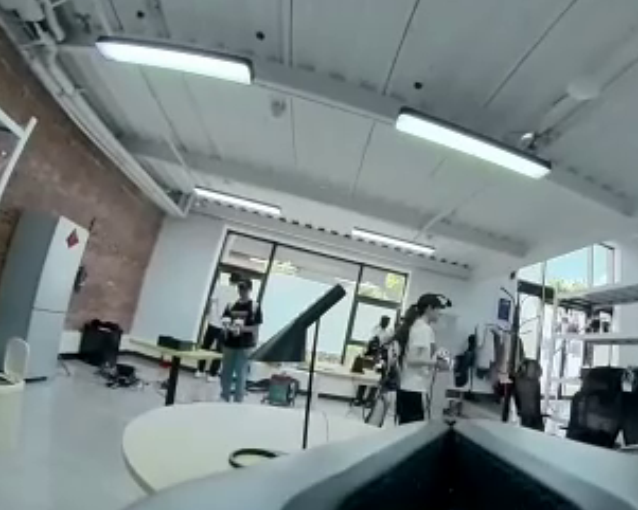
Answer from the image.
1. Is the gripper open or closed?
It isn't possible to tell, as no gripper fingers can be clearly made out in the picture.
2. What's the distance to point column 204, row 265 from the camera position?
Approx. 517 centimeters
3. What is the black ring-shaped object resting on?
It is resting on the pale table with the rounded edge.
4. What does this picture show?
It shows a tilted, wide-angle view of a bright room with a brick wall, large windows, ceiling lights, a pale round-edged table in front and several people standing further back.
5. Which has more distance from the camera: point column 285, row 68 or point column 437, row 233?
Point column 437, row 233
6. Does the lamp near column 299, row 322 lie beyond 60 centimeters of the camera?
Yes
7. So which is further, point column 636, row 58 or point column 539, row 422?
Point column 539, row 422
